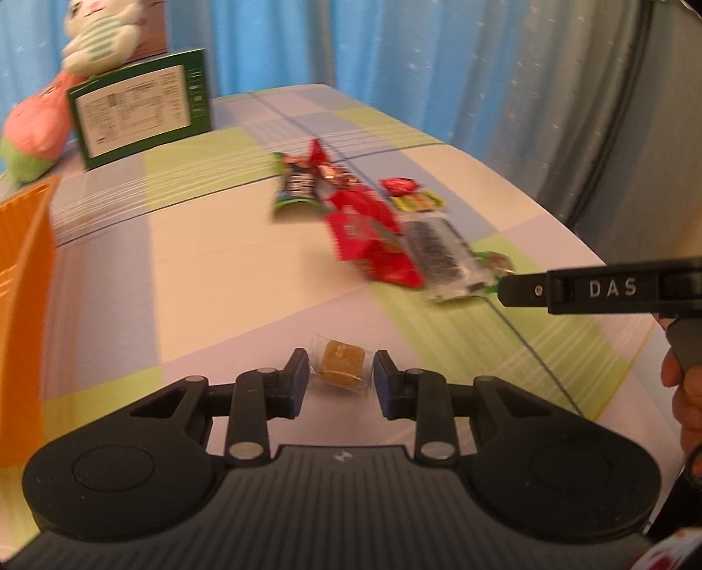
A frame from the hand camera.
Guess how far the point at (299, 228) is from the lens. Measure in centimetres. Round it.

27

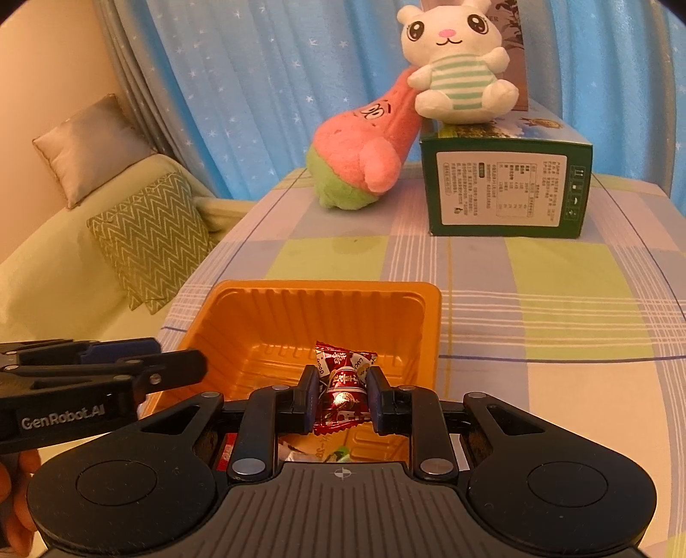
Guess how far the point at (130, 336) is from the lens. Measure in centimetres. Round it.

92

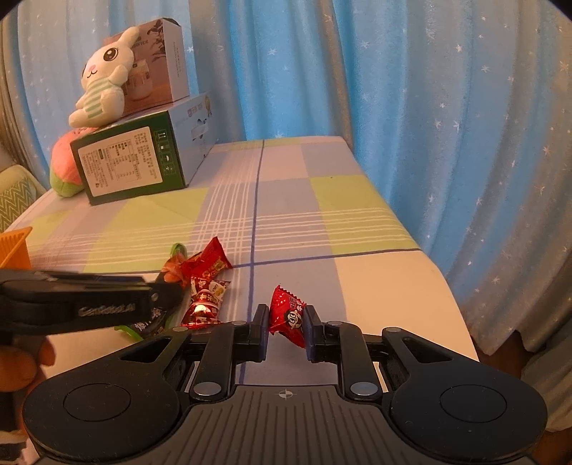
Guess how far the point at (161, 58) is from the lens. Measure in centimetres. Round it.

37

